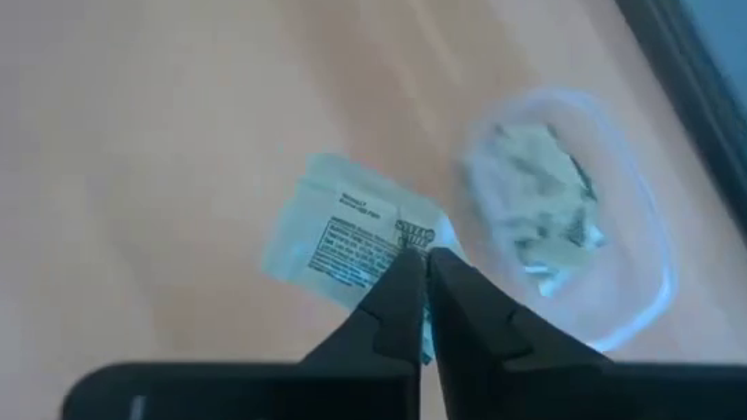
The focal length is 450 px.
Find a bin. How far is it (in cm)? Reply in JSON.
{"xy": [619, 278], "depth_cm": 29.7}
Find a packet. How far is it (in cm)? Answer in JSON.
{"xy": [343, 236], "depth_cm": 10.2}
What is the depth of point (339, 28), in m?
0.277
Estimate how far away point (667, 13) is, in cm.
32.8
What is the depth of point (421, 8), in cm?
29.4
